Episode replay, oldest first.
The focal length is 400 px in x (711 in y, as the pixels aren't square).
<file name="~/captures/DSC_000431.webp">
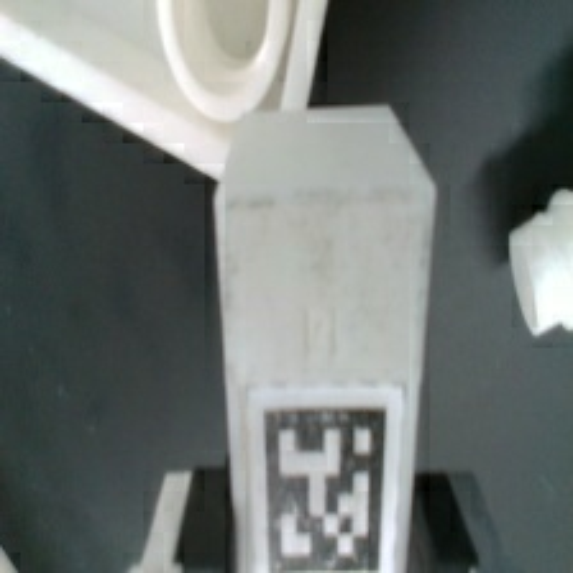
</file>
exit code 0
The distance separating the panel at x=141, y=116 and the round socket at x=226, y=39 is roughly 3.1 centimetres.
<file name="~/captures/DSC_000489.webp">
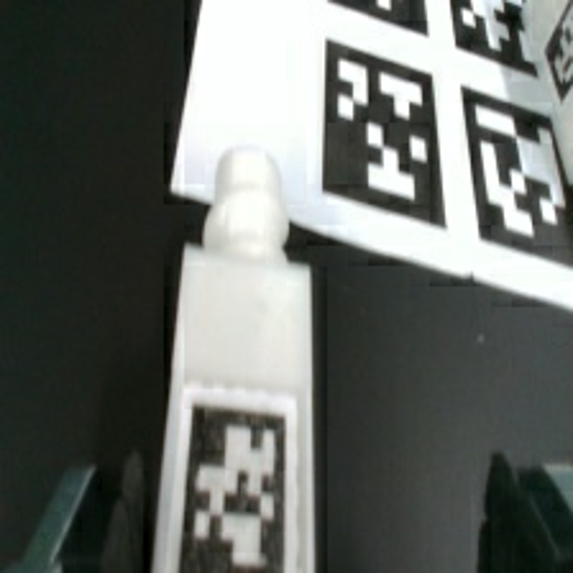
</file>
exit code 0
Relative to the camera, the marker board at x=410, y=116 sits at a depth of 16.6 centimetres.
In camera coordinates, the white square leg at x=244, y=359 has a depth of 8.7 centimetres.
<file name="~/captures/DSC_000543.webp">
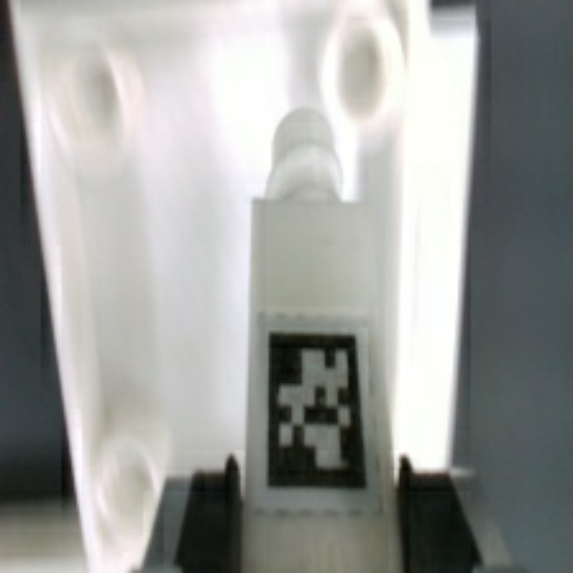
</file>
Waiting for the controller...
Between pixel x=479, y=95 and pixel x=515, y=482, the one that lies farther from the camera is pixel x=515, y=482.
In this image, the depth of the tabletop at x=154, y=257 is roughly 20.7 centimetres.
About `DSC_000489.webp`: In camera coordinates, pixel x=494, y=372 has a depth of 13.5 centimetres.
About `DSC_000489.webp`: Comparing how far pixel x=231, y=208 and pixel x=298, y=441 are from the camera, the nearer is pixel x=298, y=441.
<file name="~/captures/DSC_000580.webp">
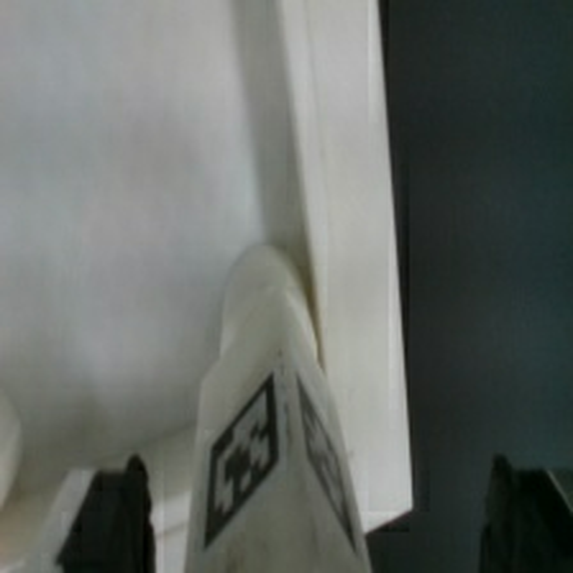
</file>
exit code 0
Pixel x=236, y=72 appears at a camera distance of 14.2 centimetres.
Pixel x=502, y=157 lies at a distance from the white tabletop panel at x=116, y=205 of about 14.8 centimetres.
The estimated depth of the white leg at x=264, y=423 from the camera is 9.3 centimetres.
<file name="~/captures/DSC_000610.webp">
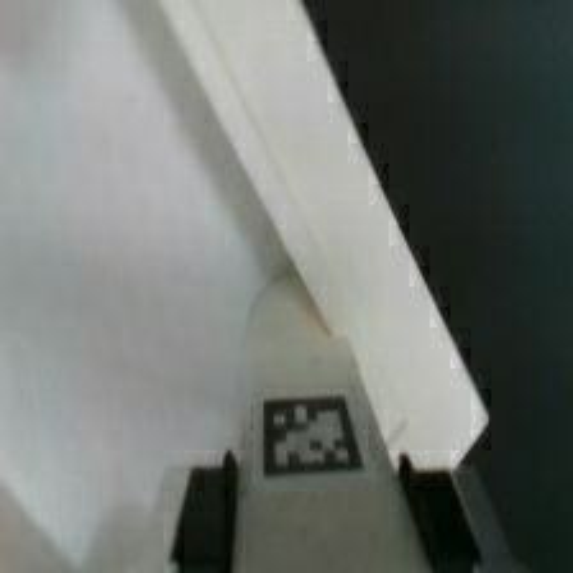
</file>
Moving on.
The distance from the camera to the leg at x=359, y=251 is 11.9 centimetres.
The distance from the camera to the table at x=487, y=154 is 14.4 centimetres.
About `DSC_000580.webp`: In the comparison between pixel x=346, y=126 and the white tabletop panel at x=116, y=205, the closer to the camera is pixel x=346, y=126.
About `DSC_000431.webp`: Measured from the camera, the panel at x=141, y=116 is 12.2 centimetres away.
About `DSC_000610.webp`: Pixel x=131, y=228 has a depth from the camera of 14.2 centimetres.
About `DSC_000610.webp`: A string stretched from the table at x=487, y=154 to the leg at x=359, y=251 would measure 6.0 centimetres.
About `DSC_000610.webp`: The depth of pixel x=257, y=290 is 14.9 centimetres.
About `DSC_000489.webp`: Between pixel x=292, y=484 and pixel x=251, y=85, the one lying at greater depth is pixel x=251, y=85.
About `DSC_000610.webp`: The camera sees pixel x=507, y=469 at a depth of 17.4 centimetres.
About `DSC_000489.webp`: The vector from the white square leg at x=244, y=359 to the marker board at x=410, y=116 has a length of 10.9 centimetres.
